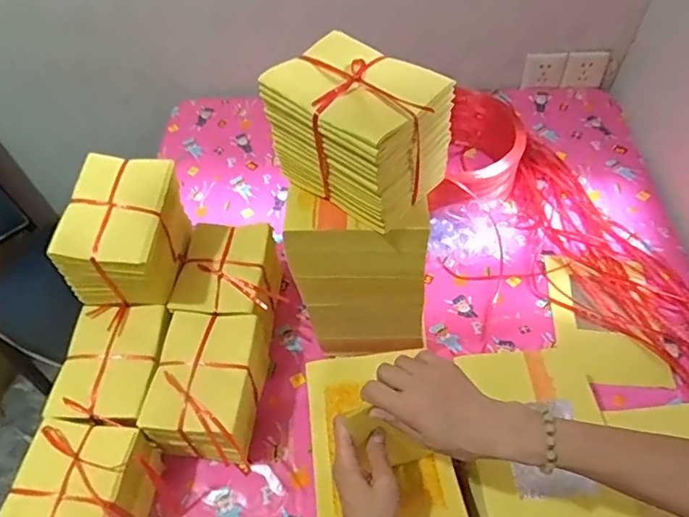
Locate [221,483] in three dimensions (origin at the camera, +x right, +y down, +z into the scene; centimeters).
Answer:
(-16.4, 30.1, 69.5)

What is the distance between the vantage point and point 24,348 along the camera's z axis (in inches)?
49.63

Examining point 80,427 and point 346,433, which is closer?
point 346,433

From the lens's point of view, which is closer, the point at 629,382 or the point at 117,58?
the point at 629,382

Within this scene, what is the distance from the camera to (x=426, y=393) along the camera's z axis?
47.8 cm

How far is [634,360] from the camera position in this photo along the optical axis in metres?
0.754

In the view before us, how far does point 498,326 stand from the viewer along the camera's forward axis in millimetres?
815

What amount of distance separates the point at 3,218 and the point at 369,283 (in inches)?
44.37

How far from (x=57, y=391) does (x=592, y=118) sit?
102.1cm

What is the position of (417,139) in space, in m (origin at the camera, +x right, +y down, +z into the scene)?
(0.069, -0.113, 0.495)

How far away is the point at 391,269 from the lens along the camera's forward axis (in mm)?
611

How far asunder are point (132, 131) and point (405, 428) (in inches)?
38.11

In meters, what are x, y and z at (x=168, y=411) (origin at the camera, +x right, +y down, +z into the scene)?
(-0.212, 0.184, 0.628)

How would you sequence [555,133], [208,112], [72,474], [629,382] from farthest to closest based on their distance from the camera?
[208,112], [555,133], [629,382], [72,474]

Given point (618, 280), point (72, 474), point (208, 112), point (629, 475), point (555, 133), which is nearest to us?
point (629, 475)

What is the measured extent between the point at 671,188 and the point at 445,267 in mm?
688

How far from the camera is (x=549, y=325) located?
0.803 meters

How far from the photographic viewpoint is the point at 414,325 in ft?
2.350

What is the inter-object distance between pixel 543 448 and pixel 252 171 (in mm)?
773

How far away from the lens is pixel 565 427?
0.459m

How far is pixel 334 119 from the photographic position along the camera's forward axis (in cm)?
47.4

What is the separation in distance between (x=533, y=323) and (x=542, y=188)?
283 millimetres

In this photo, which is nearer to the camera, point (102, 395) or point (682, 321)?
point (102, 395)
